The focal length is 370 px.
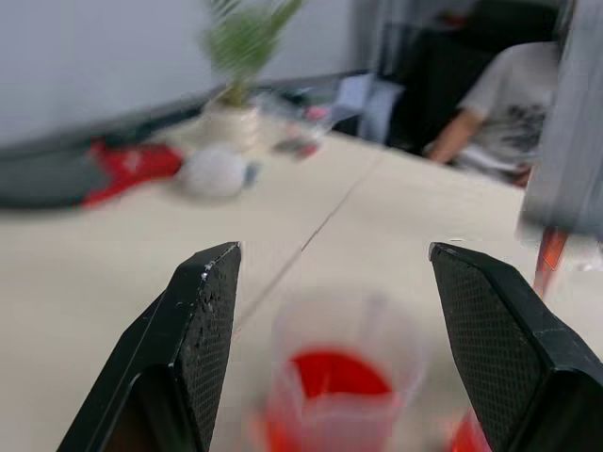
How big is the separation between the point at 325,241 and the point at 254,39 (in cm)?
33.4

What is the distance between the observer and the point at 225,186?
49.4 centimetres

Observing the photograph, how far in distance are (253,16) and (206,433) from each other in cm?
62.2

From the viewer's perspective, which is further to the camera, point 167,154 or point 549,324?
point 167,154

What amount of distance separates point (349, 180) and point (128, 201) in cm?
35.1

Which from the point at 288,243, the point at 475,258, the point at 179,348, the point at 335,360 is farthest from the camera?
the point at 288,243

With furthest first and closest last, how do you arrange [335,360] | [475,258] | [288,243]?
[288,243] → [335,360] → [475,258]

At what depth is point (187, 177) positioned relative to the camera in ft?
1.623

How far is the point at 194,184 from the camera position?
0.492 metres

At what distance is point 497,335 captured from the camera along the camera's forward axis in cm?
6.9

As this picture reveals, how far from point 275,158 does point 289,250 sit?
0.265 m

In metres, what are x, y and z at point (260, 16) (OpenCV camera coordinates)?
(-0.065, -0.333, 0.581)

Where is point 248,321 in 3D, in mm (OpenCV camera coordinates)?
(-50, 87, 344)

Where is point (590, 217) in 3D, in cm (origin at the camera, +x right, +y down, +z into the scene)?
(12.2, -0.4, 15.6)

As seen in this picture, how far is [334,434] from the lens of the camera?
199mm

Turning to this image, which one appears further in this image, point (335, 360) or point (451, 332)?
point (335, 360)

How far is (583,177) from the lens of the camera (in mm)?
153

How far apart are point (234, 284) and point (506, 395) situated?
6.3cm

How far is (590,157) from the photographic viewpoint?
15.0cm

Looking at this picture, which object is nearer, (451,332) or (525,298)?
(525,298)

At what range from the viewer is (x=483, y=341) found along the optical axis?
0.073 m

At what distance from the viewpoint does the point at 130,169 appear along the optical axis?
51.7cm

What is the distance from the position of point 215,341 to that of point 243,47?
0.567 meters
